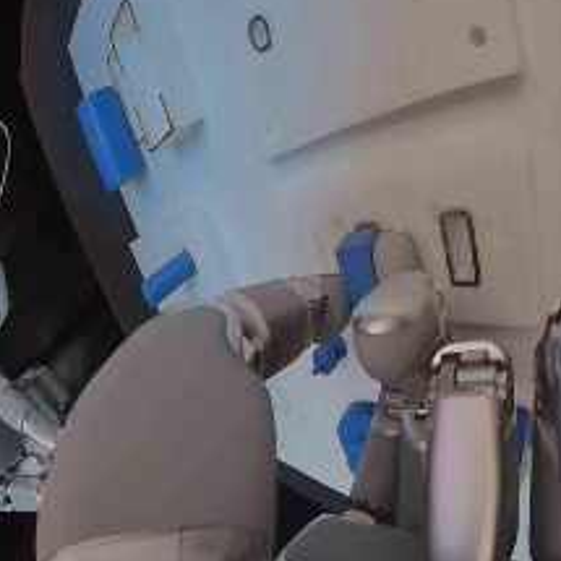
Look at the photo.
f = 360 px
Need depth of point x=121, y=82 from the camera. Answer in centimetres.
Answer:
21.8 cm
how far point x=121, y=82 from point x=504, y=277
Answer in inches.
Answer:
9.5 in
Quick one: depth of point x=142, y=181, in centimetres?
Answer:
28.3 cm
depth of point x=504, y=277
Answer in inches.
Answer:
4.1 in
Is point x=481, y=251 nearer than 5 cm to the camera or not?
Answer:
no
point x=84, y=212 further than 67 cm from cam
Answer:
no
